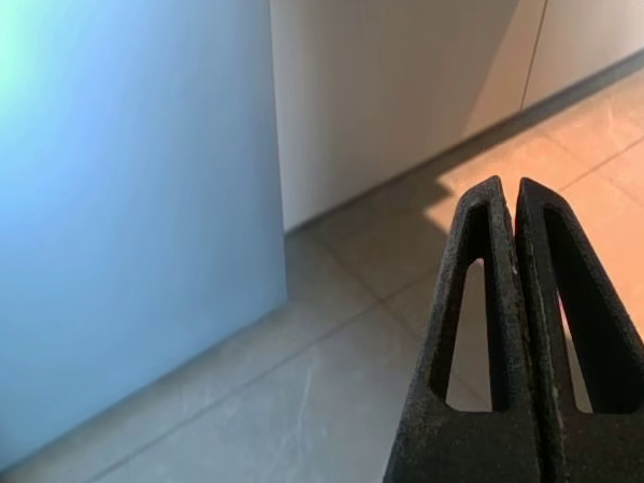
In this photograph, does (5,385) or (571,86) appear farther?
(571,86)

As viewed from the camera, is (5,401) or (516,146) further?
(516,146)

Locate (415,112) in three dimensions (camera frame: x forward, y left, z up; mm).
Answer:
(1179, -161, 222)

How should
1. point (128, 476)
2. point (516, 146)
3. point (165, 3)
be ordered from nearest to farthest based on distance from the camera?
point (165, 3)
point (128, 476)
point (516, 146)

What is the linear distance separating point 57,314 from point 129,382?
199 mm

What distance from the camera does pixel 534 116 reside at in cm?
147.2

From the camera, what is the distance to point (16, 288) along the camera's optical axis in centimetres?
82.3

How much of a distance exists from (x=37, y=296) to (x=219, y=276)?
242 millimetres

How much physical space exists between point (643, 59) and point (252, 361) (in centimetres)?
118.3

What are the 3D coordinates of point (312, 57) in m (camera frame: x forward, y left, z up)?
(0.967, 0.011, 0.254)

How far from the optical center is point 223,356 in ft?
3.683

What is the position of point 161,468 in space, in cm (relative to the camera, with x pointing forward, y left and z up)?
(101.3, 21.3, -31.0)

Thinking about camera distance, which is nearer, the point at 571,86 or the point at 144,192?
the point at 144,192

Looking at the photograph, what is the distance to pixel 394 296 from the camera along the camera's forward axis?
1181mm

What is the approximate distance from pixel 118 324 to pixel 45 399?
131 mm

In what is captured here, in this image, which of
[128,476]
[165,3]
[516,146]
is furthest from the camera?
[516,146]

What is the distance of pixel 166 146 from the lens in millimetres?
819

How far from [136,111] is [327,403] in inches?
20.45

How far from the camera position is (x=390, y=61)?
1.063m

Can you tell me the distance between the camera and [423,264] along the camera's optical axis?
1220mm

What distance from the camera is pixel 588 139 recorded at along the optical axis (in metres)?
1.444

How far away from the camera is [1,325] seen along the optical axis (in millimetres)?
844

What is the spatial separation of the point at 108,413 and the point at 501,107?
86.8 cm
